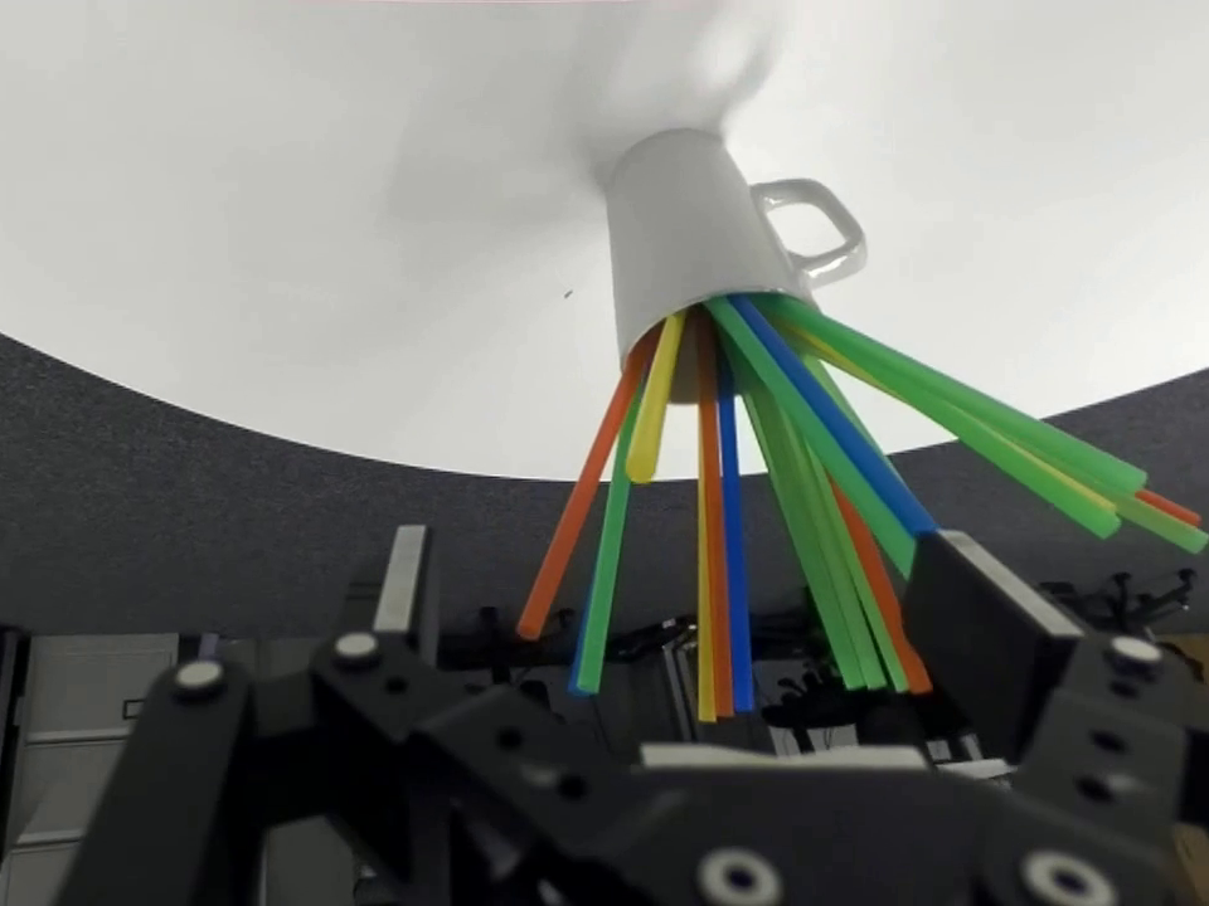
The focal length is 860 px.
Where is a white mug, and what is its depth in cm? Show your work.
Location: (697, 249)
Endpoints: (611, 254), (825, 187)
Span in pixels = √((825 - 611)² + (254 - 187)²) = 224 px
Physical span ≈ 10.0 cm
Depth = focal length × physical span / span in pixels = 860 × 10.0 / 224 = 38.4 cm
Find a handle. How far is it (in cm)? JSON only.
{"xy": [831, 266], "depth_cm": 36.9}
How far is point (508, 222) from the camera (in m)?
0.45
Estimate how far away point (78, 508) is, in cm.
219.2
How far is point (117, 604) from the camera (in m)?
2.78
